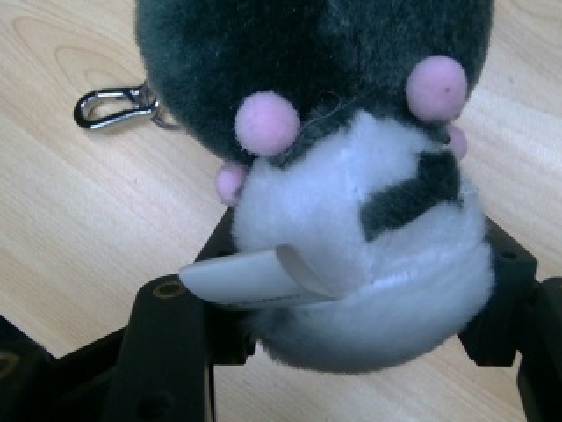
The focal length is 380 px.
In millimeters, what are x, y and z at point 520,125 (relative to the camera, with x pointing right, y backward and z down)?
(118, -177, -42)

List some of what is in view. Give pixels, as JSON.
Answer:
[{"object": "plush toy", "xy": [341, 176]}]

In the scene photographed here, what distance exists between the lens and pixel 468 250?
67mm

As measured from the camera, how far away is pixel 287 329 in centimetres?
7.2

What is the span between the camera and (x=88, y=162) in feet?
0.709

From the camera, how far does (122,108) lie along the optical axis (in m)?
0.213

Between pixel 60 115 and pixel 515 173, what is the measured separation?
0.241m

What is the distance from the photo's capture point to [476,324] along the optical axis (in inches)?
3.05

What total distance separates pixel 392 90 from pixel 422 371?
167 millimetres

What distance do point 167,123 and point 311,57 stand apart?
161 millimetres

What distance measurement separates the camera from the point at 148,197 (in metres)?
0.210

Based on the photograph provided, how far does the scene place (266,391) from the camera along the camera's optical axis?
199 mm

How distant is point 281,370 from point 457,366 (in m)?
0.089

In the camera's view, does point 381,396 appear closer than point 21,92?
Yes

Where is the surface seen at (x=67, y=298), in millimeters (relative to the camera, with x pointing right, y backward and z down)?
(-115, -218, 47)

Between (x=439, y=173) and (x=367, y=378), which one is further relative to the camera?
(x=367, y=378)

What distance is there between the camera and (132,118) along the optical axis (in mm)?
211

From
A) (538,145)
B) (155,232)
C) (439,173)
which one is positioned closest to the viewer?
(439,173)
